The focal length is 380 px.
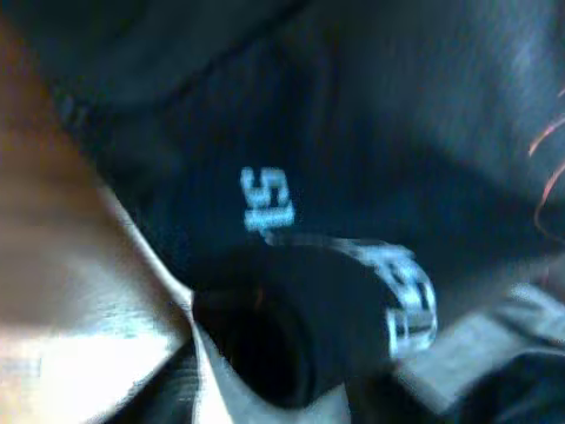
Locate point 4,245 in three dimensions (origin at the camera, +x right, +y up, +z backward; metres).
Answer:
(-0.046, -0.006, -0.061)

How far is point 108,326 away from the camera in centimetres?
8.0

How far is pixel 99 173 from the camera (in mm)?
61

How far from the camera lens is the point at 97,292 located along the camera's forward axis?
0.240 feet

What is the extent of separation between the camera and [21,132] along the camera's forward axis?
5.2 cm

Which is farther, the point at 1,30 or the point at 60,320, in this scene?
the point at 60,320

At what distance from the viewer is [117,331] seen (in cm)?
8.1

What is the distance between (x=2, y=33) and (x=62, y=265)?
39 millimetres

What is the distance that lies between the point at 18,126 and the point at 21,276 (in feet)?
0.094

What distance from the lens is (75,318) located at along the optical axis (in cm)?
7.5

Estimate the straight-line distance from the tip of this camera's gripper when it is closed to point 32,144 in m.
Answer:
0.068

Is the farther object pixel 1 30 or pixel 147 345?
pixel 147 345

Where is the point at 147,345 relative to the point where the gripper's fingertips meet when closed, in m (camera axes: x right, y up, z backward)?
(-0.027, 0.003, 0.008)

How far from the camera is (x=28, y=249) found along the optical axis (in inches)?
2.46

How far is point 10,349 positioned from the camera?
7.4 centimetres

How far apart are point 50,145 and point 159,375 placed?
43 millimetres

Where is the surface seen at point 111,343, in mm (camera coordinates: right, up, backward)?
(-38, -29, -83)

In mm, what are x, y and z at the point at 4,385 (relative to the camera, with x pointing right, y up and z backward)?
(-60, -37, -79)

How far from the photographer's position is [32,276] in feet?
0.217

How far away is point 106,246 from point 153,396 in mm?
27

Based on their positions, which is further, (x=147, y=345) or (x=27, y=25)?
(x=147, y=345)
